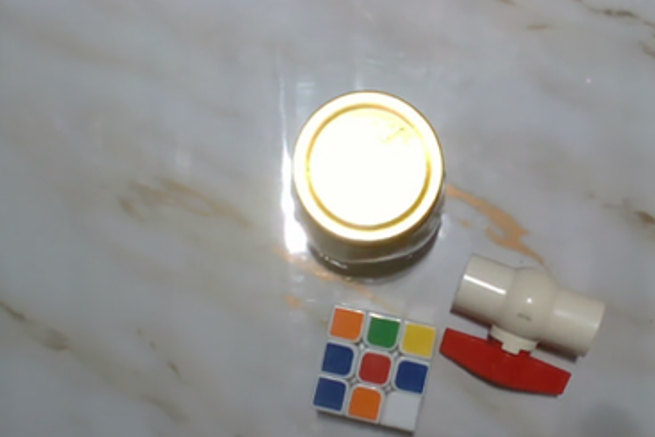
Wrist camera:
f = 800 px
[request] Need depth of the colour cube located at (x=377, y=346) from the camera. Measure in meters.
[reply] 0.405
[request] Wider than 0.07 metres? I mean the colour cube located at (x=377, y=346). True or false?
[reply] False.
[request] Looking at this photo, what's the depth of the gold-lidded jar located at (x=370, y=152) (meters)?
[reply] 0.374
